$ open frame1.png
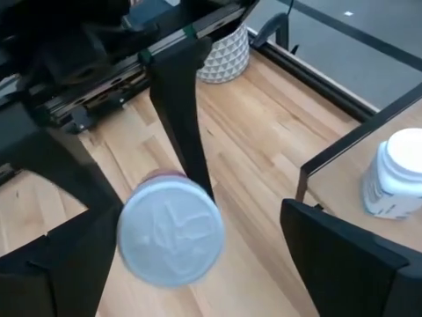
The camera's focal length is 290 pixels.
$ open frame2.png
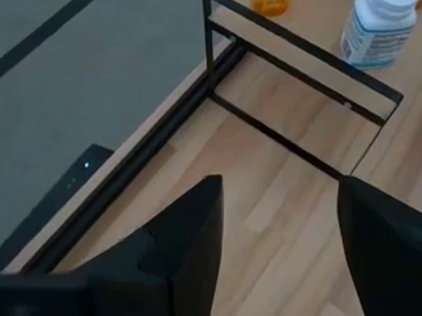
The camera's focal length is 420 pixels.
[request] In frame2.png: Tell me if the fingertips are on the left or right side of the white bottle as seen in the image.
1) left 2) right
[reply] 1
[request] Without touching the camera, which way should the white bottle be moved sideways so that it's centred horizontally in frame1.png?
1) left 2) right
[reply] 1
